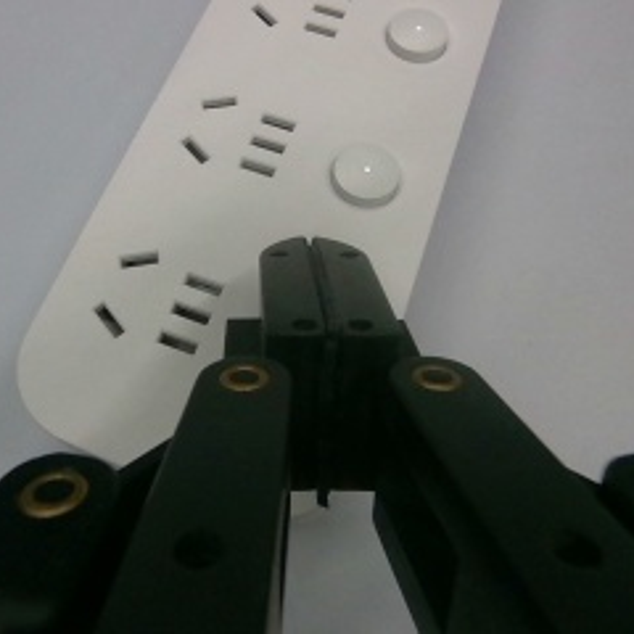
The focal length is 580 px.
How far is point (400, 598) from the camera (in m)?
0.12
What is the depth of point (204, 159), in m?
0.13
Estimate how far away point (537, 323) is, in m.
0.15
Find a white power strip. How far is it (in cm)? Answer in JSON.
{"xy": [294, 141], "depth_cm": 13.1}
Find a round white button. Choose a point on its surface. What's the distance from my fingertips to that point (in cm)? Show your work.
Where the fingertips would meet: pixel (294, 292), depth ≈ 10.8 cm
Round white button: pixel (416, 30), depth ≈ 14.2 cm
Forward = object depth − fingertip depth = 14.2 − 10.8 = 3.4 cm
Right of the fingertips ≈ 3.2 cm
Down from the fingertips ≈ -6.7 cm
Distance = √(forward² + right² + down²) = √(3.4² + 3.2² + (-6.7)²) = 8.2 cm
